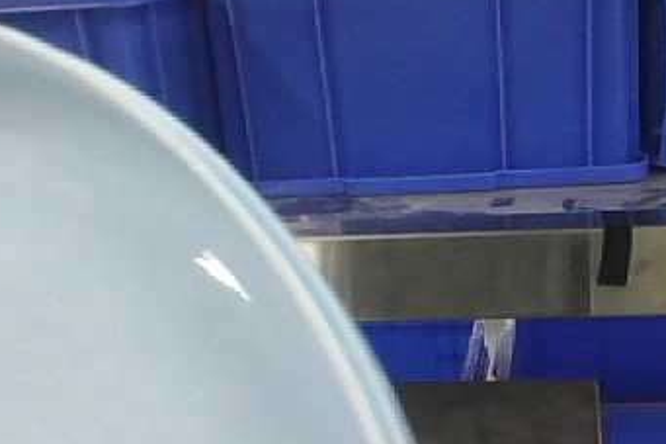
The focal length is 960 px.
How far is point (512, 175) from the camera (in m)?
0.75
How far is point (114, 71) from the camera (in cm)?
66.1
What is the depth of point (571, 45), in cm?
71.6
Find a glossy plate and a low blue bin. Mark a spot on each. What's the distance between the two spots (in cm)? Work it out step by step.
Glossy plate: pixel (100, 405), depth ≈ 16.7 cm
Low blue bin: pixel (461, 71), depth ≈ 73.3 cm
Difference in the image plane ≈ 23.2 cm
Depth difference = 73.3 - 16.7 = 56.6 cm
Straight-line distance = sqrt(difference in the image plane^2 + depth difference^2) = sqrt(23.2^2 + 56.6^2) = 61.2 cm
